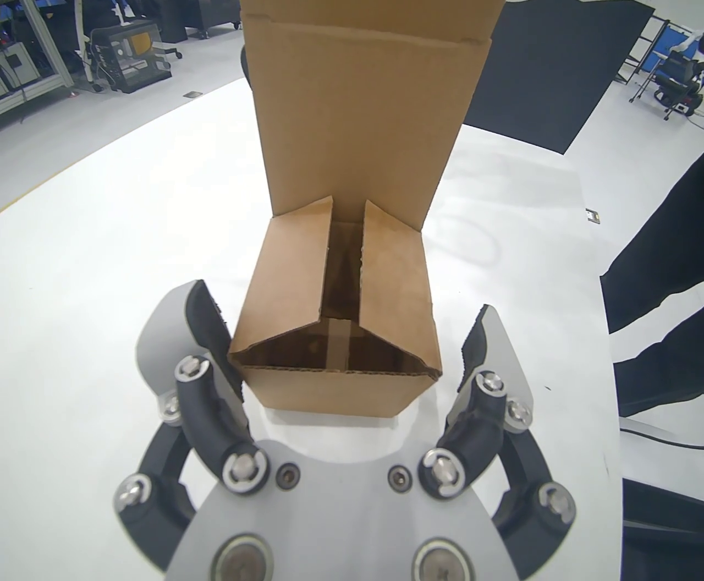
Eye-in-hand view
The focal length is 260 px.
how far away is the surface at (x=232, y=129) from the camera in this shot Answer: Approximately 37 cm
what is distance between the surface at (x=258, y=368) and the surface at (x=517, y=167) Answer: Approximately 42 cm
Give the 3D distance separating the surface at (x=232, y=129) and the surface at (x=199, y=485). Answer: Approximately 42 cm
As seen in the photo, which lies farther from the camera: the surface at (x=517, y=167) or the surface at (x=199, y=485)? Answer: The surface at (x=517, y=167)
How far is the surface at (x=386, y=318) from where the picture was taken? Answer: Approximately 10 cm
Distance between the surface at (x=117, y=162) and the surface at (x=91, y=377) please Answer: Approximately 28 cm
